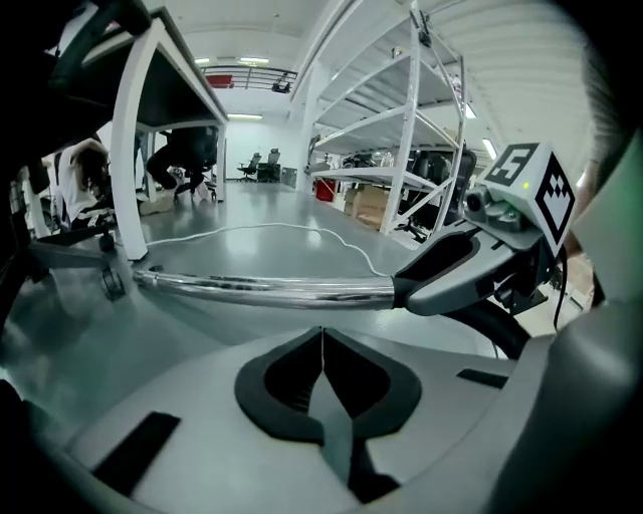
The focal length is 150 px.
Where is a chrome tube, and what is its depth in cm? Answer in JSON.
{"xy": [369, 293], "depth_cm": 13.8}
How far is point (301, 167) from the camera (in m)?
2.414
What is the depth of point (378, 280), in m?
0.147
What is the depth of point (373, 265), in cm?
49.6
